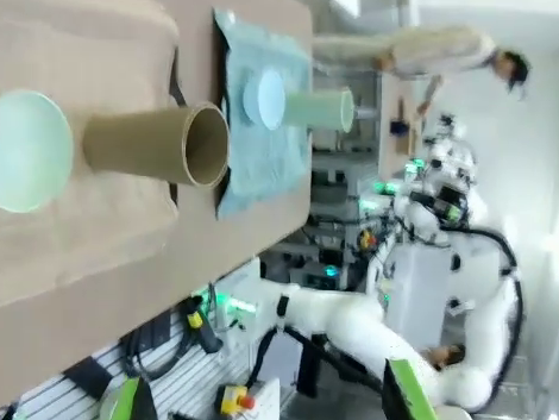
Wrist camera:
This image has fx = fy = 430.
> How much farther from the camera is the spot at pixel (x=215, y=196) than the brown tumbler at (x=157, y=144)? Reply in plain English.
42.6 cm behind.
> If I'm looking through this camera, how far away is the spot at pixel (x=23, y=357)? Reply in plain English.
Roughly 45.1 cm from the viewpoint.
> Could you estimate how far the spot at pixel (x=90, y=127) is from the camera? Reply in plain English.
About 49.7 cm.
> From where this photo was taken, how far away is the spot at pixel (x=18, y=343)? Reply in plain English.
The camera is 44.5 cm from the spot at pixel (x=18, y=343).
> Can you tell me whether the spot at pixel (x=546, y=186) or the spot at pixel (x=54, y=0) is closer to the camera? Reply in plain English.
The spot at pixel (x=54, y=0), by the look of it.
> Compute the norm of the vector from the spot at pixel (x=54, y=0) to the brown tumbler at (x=157, y=144). Reply in plain English.
I get 23.0 cm.
